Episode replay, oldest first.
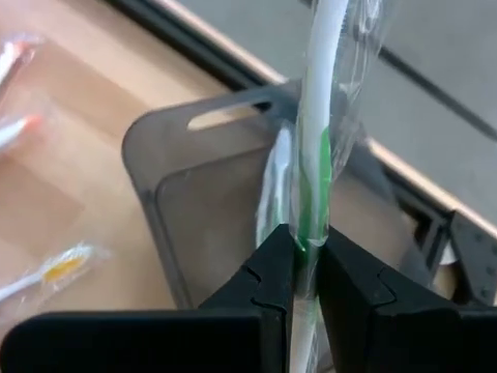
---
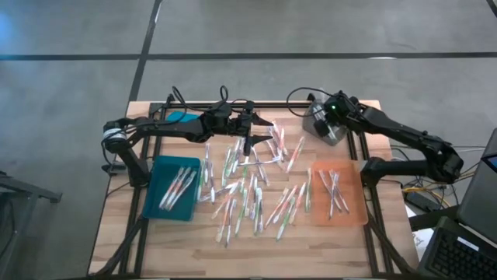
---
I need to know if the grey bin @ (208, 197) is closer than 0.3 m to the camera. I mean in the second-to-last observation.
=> Yes
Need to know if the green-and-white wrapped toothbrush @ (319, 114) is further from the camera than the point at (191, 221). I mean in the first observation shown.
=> No
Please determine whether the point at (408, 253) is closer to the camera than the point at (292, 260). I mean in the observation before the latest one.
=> No
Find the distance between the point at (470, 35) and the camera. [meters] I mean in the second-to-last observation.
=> 1.640
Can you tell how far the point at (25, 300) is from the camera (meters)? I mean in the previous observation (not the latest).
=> 0.215
